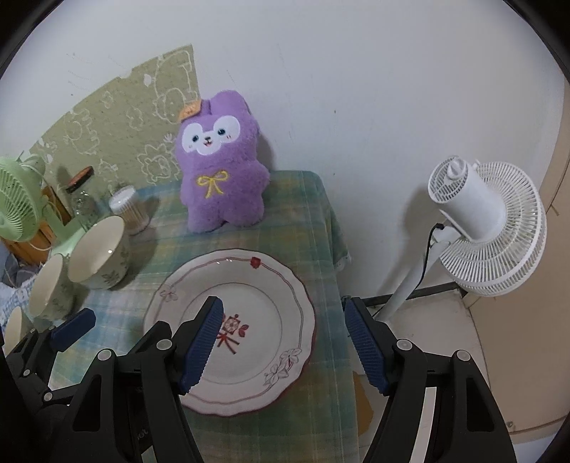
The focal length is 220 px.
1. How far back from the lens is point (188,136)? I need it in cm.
27.3 centimeters.
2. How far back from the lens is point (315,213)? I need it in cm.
32.2 centimeters.
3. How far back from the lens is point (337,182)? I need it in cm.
44.5 centimeters.
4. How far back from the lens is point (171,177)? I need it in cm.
41.4 centimeters.
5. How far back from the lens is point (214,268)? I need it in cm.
24.2 centimeters.
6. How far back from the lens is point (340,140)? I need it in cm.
37.2 centimeters.
